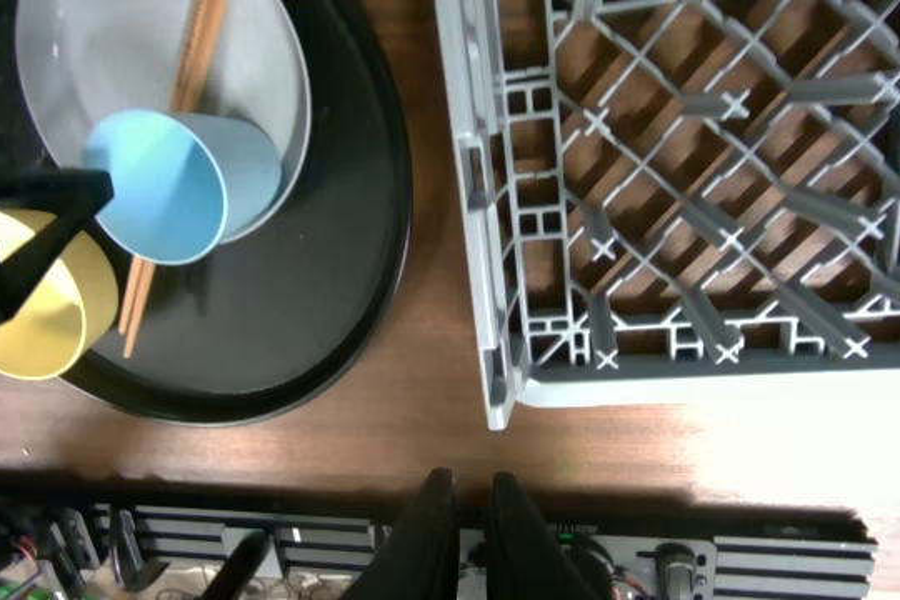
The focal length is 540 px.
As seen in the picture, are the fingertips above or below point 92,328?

Below

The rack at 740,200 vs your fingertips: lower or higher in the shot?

Higher

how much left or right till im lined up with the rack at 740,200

0.152 meters to the right

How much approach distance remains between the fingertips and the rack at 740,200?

Around 0.228 meters

